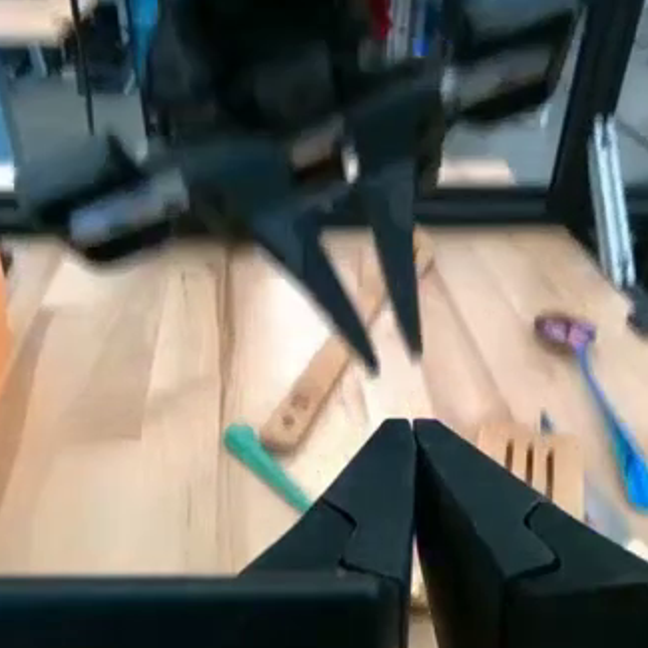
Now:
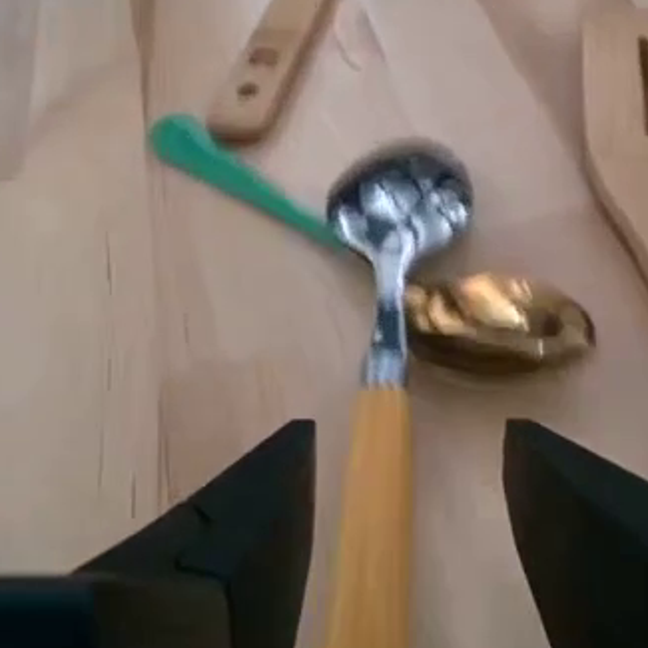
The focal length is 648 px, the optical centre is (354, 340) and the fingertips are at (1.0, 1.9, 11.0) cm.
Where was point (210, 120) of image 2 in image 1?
[262, 434]
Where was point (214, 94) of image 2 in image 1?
[267, 418]
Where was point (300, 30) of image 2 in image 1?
[322, 389]
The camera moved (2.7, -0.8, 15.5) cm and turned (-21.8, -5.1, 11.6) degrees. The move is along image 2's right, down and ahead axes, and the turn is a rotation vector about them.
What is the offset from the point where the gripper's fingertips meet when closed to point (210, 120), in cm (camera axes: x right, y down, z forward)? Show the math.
Same point in image 1: (262, 434)
Lens distortion: small
Without the rotation = (262, 434) rotated by (21.8, 5.1, -11.6) degrees = (315, 197)
Parallax in x = 315 - 210 = 105 px
Pixels from centre = 315 - 354 = -39 px
Depth = (focal length * move right - pixels from centre * move ahead) / parallax = (648 * 2.7 - (-39) * 15.5) / 105 = (1749.6 - (-604.5)) / 105 = 2354.1 / 105 = 22.4 cm
Right of the camera = (x - centre x) * depth / focal length = (210 - 354) * 22.4 / 648 = -5.0 cm
Down from the camera = (y - centre y) * depth / focal length = (120 - 340) * 22.4 / 648 = -7.6 cm
Offset = (right, down, depth) - fingertips = (-5.0, -7.6, 22.4) - (1.0, 1.9, 11.0) = (-6.0, -9.5, 11.4) cm
If I closed now, would that point be between the fingertips? no
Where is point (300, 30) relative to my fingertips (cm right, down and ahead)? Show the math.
Same point in image 1: (322, 389)
Lens distortion: small
Without the rotation = (322, 389) rotated by (21.8, 5.1, -11.6) degrees = (365, 137)
Parallax in y = 137 - 30 = 107 px
Pixels from centre = 137 - 340 = -203 px
Depth = (focal length * move down - pixels from centre * move ahead) / parallax = (648 * (-0.8) - (-203) * 15.5) / 107 = (-518.4 - (-3146.5)) / 107 = 2628.1 / 107 = 24.6 cm
Right of the camera = (x - centre x) * depth / focal length = (300 - 354) * 24.6 / 648 = -2.1 cm
Down from the camera = (y - centre y) * depth / focal length = (30 - 340) * 24.6 / 648 = -11.8 cm
Offset = (right, down, depth) - fingertips = (-2.1, -11.8, 24.6) - (1.0, 1.9, 11.0) = (-3.1, -13.7, 13.6) cm
If I closed now, would that point be between the fingertips? no
